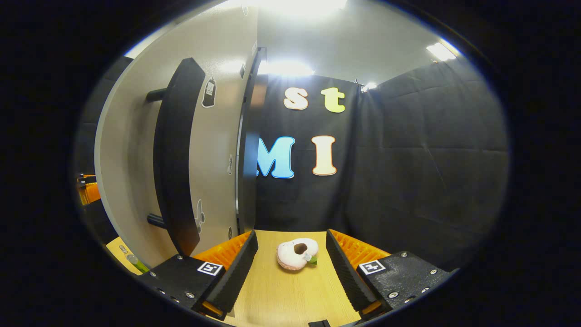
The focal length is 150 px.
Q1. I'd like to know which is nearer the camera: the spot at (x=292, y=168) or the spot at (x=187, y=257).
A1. For the spot at (x=292, y=168) versus the spot at (x=187, y=257), closer to the camera is the spot at (x=187, y=257).

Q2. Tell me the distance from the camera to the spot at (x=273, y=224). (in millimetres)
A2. The depth of the spot at (x=273, y=224) is 894 mm.

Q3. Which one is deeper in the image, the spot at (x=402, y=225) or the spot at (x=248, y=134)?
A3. Of the spot at (x=248, y=134) and the spot at (x=402, y=225), the more distant from the viewpoint is the spot at (x=402, y=225).

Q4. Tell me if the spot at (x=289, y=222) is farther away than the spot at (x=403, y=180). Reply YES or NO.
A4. YES

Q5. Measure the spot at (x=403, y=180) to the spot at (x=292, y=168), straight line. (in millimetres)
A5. The direct distance between the spot at (x=403, y=180) and the spot at (x=292, y=168) works out to 661 mm.

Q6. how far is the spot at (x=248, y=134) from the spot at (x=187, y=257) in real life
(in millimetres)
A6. The distance from the spot at (x=187, y=257) to the spot at (x=248, y=134) is 359 mm.

